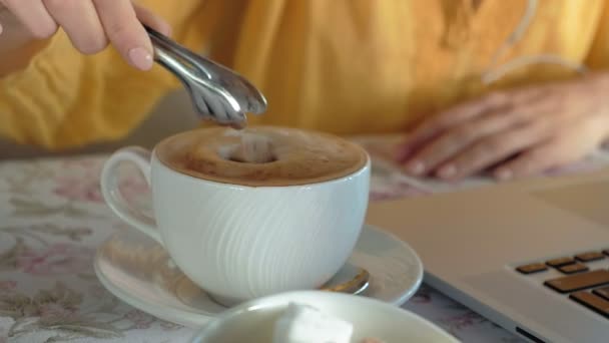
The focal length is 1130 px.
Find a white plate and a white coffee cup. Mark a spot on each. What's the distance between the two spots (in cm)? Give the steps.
White plate: at (193, 306), depth ≈ 54.2 cm
White coffee cup: at (245, 228), depth ≈ 51.5 cm
Gap across the image ≈ 4.7 cm
Depth gap = 54.2 - 51.5 = 2.7 cm
Total distance = sqrt(gap across the image^2 + depth gap^2) = sqrt(4.7^2 + 2.7^2) = 5.4 cm
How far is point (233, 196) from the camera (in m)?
0.51
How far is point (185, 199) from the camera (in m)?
0.52
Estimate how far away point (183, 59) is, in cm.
56.2
